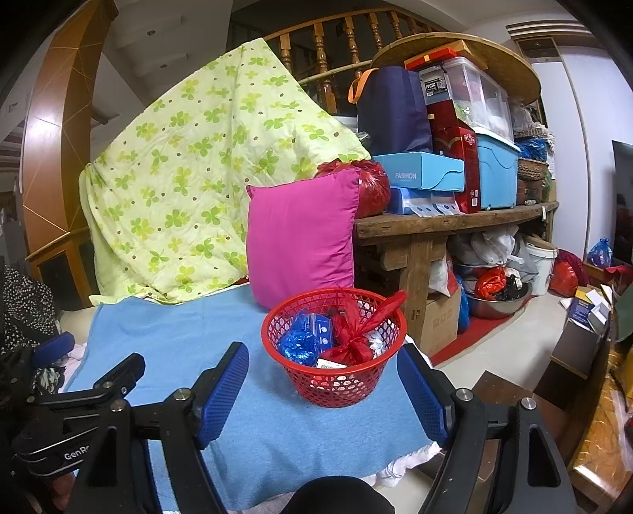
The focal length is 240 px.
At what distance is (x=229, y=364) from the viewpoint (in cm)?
10.6

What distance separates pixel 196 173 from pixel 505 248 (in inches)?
62.95

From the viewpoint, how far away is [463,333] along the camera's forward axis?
109.7cm

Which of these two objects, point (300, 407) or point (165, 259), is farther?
point (165, 259)

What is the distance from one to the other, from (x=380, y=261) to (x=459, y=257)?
0.764 meters

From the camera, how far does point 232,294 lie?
0.899 metres

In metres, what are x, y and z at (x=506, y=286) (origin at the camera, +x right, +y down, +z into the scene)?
(1.008, 0.038, 1.036)

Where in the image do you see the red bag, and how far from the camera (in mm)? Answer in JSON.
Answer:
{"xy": [356, 339], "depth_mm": 402}

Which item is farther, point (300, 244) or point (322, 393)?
point (300, 244)

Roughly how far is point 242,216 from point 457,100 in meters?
1.053

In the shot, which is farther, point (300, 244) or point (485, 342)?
point (485, 342)

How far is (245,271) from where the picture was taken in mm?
1093

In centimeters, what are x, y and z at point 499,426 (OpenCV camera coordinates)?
(7.0, 5.8, 6.3)

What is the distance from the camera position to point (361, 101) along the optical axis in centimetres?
71.7

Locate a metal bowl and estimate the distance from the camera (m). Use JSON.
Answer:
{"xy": [498, 304], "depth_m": 1.078}

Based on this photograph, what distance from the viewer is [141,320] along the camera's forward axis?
0.701m

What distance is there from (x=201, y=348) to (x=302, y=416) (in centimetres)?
34.6

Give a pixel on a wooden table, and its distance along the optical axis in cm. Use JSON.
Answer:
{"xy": [454, 225], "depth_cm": 67.7}

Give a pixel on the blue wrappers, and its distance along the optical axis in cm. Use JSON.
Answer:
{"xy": [302, 342], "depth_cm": 37.3}

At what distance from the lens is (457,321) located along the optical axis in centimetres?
102.8

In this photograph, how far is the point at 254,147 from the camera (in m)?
0.837
